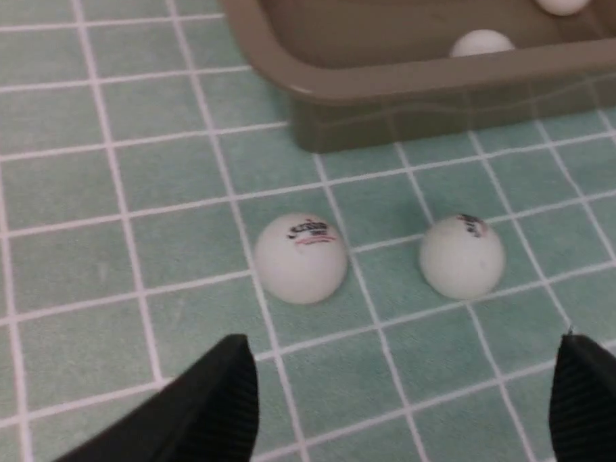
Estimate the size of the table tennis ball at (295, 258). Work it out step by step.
Real size ≈ 3.9 cm
Edge pixels: (255, 263), (346, 253)
Size in the image = sqrt((346 - 255)^2 + (263 - 253)^2) = 92 px
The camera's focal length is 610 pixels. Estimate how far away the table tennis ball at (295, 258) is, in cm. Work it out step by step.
Distance from the camera = focal length * real size / size in the image = 610 * 3.9 / 92 = 25.9 cm
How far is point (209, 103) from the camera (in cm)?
31.3
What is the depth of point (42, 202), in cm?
26.4
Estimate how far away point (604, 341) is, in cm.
30.5
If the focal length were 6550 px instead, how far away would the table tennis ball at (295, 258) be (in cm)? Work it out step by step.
Distance from the camera = focal length * real size / size in the image = 6550 * 3.9 / 92 = 277.7 cm
